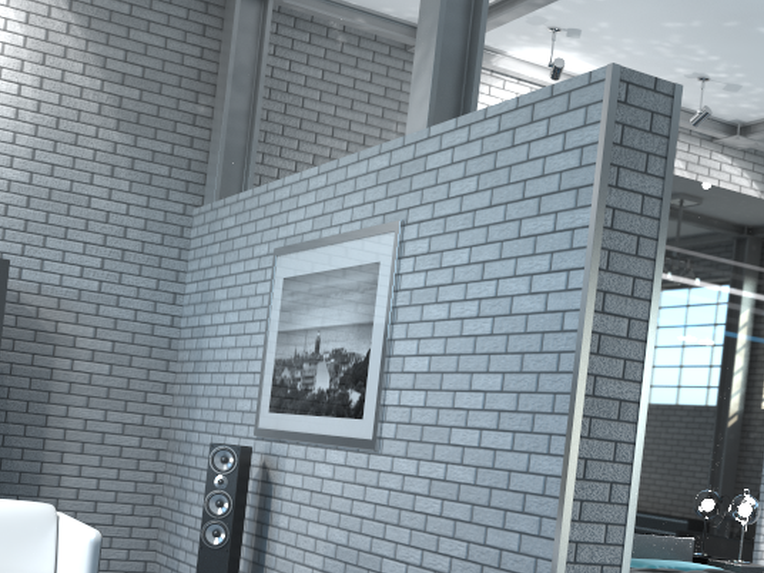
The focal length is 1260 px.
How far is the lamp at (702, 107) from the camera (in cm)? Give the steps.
Edges: (705, 75), (697, 126)
Physical size ≈ 37.3 cm
Size in pixels = √((705 - 697)² + (126 - 75)²) = 52 px
Depth = focal length × physical size / size in pixels = 1260 × 37.3 / 52 = 903.8 cm
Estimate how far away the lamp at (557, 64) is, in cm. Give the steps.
Edges: (556, 27), (556, 81)
Physical size ≈ 36.5 cm
Size in pixels = 81 - 27 = 54 px
Depth = focal length × physical size / size in pixels = 1260 × 36.5 / 54 = 851.7 cm
